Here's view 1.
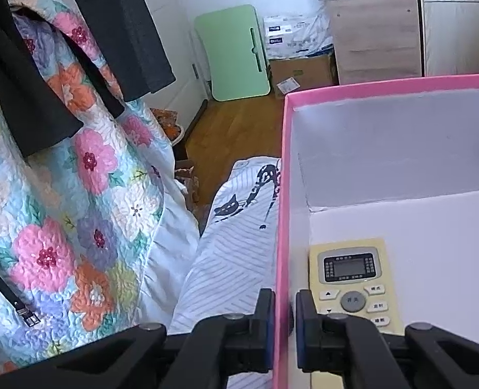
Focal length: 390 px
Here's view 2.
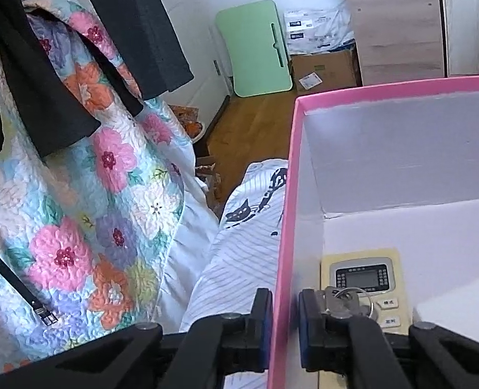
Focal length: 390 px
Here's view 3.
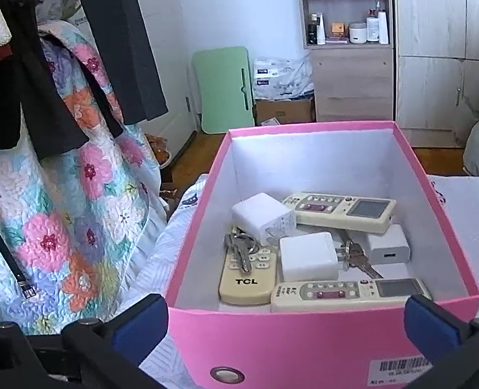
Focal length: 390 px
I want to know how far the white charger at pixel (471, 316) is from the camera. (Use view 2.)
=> 178 mm
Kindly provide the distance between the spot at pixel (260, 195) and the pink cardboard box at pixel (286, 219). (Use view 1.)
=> 191 mm
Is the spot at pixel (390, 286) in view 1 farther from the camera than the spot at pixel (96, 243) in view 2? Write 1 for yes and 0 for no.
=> 0
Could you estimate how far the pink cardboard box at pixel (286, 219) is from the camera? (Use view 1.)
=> 174 mm
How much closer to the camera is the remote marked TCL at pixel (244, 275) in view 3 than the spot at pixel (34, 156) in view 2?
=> 338 mm
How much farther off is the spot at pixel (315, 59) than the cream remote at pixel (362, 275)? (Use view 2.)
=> 1820 mm
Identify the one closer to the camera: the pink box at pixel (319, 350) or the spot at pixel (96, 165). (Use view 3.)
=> the pink box at pixel (319, 350)
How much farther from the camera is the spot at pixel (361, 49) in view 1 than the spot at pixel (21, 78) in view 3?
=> 943 mm
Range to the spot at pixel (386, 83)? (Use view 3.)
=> 1989 mm
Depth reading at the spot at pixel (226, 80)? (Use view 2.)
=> 2471 mm
